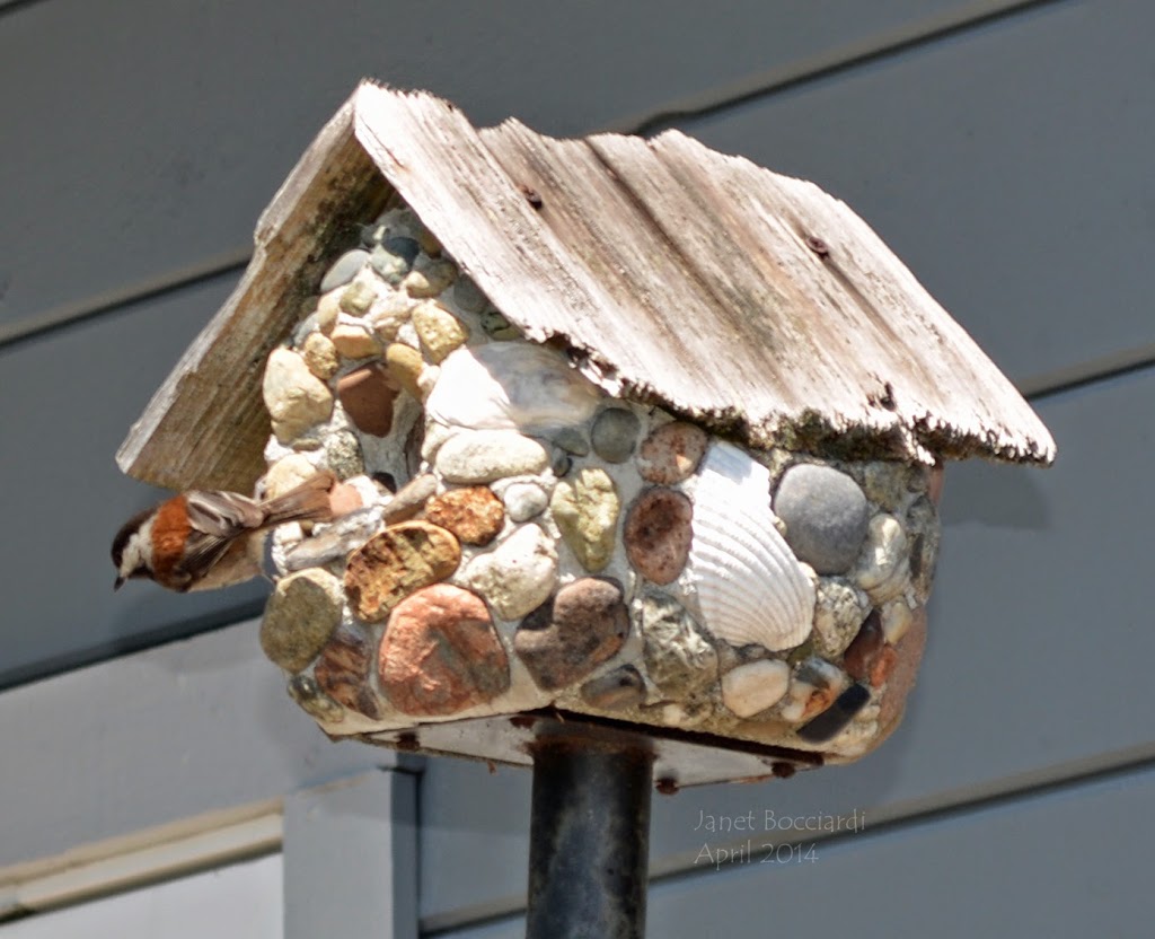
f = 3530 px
<question>How far are the brown stone at pixel (441, 654) and the driftwood roof at pixel (610, 290) from each other? Reply in plain English.</question>
<answer>It's about 0.6 feet.</answer>
<question>What's the camera's distance to the surface at (617, 649)? Reply in plain English.</question>
<answer>Its depth is about 4.6 feet.</answer>
<question>What is the direct line distance between the birdhouse at pixel (583, 444) and the surface at (601, 505)? Reply in plain English.</question>
<answer>Estimated: 0.1 feet.</answer>
<question>What's the straight distance from the surface at (599, 323) over to the white stone at pixel (488, 456)? Reply in plain English.</question>
<answer>Around 0.2 feet.</answer>
